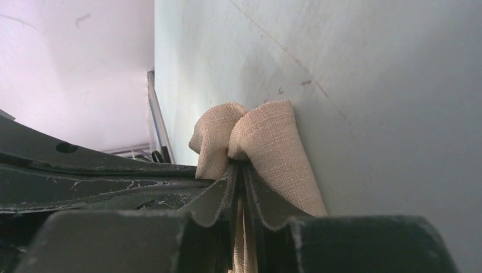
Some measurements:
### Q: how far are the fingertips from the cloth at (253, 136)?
1.5 inches

